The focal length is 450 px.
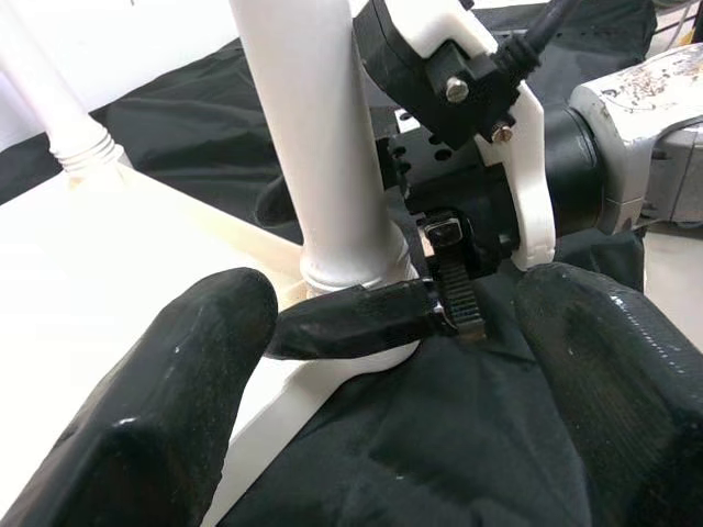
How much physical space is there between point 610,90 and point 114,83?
0.531 metres

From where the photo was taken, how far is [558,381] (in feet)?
0.271

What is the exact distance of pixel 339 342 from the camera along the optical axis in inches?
5.81

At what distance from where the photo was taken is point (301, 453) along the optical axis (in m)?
0.181

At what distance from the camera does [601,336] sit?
0.228 feet

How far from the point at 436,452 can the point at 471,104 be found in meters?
0.124

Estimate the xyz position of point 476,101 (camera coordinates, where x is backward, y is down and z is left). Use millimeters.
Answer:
(-115, -42, -31)

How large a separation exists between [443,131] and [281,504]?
5.64 inches

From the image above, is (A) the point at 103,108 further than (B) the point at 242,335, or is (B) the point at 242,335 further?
(A) the point at 103,108

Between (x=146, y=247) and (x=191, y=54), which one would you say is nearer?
(x=146, y=247)

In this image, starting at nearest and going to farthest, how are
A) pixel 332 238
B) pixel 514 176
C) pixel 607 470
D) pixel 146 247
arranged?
1. pixel 607 470
2. pixel 514 176
3. pixel 332 238
4. pixel 146 247

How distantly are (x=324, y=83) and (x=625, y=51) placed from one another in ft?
1.222

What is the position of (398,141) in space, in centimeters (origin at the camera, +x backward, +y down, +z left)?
(-16.2, -4.4, -1.5)

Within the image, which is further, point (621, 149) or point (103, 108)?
point (103, 108)

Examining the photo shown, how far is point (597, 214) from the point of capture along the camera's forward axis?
0.509 feet

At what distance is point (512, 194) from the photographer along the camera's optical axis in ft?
0.461

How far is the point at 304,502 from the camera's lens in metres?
0.165

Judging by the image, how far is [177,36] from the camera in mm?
561

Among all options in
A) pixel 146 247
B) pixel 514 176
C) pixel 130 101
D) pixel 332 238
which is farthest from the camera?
pixel 130 101

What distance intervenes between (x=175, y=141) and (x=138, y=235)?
132mm

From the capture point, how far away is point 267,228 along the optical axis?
0.290 metres

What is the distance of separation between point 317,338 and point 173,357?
88 mm

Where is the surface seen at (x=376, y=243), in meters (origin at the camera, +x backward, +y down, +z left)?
(-0.176, -0.008, -0.008)
